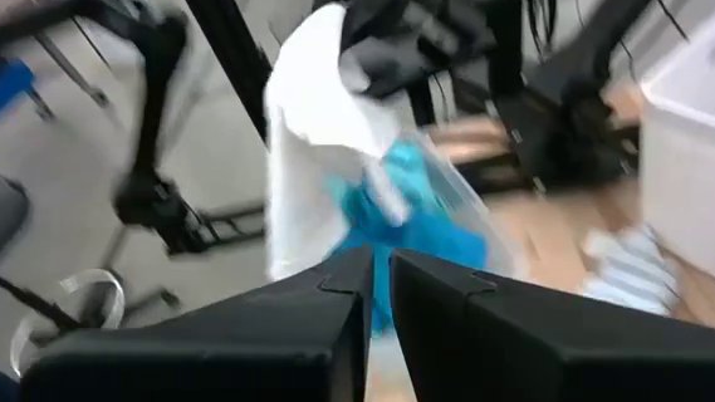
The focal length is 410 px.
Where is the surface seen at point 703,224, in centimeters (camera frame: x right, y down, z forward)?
(32.3, 2.2, 39.2)

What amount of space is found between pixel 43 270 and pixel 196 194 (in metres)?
0.936

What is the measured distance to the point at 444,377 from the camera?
7.4cm

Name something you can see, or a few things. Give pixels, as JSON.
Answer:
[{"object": "white shirt", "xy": [318, 131]}]

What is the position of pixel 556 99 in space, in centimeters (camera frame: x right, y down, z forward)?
(23.2, -11.8, 48.3)

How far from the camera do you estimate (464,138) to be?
0.691 metres

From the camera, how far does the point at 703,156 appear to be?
0.336 m

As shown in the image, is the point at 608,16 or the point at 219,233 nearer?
the point at 608,16

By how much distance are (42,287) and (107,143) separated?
1345mm

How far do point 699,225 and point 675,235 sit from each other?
1.61 inches

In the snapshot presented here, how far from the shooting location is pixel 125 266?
79.92 inches

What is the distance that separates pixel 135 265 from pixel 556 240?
2047 mm

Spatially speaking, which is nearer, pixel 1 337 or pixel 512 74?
pixel 512 74

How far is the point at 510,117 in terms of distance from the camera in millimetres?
665

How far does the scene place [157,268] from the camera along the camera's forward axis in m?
1.957

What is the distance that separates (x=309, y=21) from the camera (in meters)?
0.258

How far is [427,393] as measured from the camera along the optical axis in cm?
8.2

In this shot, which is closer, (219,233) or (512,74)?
(219,233)
